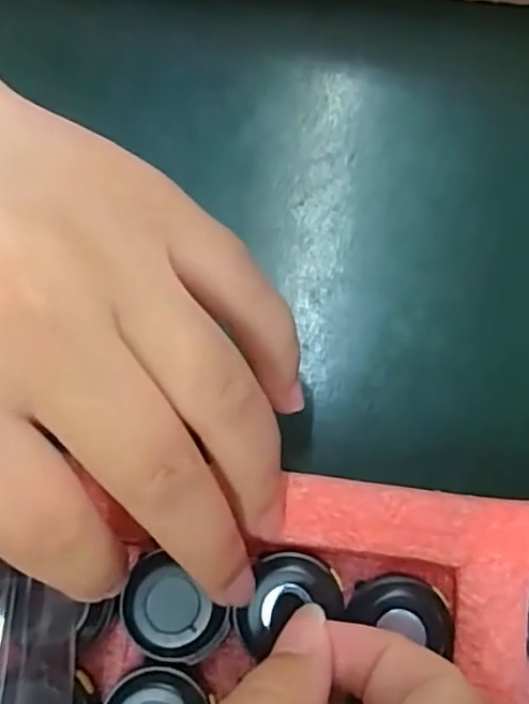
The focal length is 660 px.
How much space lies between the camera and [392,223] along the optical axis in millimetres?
230

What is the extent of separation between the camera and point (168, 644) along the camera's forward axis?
0.183 m

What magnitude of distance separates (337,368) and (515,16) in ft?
0.494

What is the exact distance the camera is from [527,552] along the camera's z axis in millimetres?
171

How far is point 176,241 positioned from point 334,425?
9.5cm

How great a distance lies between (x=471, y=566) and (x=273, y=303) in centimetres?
9.0

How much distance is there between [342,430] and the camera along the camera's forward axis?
8.62 inches

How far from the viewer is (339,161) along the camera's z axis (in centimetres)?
23.6

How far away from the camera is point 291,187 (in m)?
0.235

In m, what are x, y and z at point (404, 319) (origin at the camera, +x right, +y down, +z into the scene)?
(0.050, -0.011, 0.222)

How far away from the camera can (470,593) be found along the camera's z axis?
0.568 feet

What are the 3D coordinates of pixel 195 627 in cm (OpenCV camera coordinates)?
(-1.7, 7.4, 18.2)

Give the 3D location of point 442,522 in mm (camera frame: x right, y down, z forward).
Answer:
(50, 47, 176)

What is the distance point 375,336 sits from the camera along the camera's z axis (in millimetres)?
221

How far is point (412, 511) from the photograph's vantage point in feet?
0.582
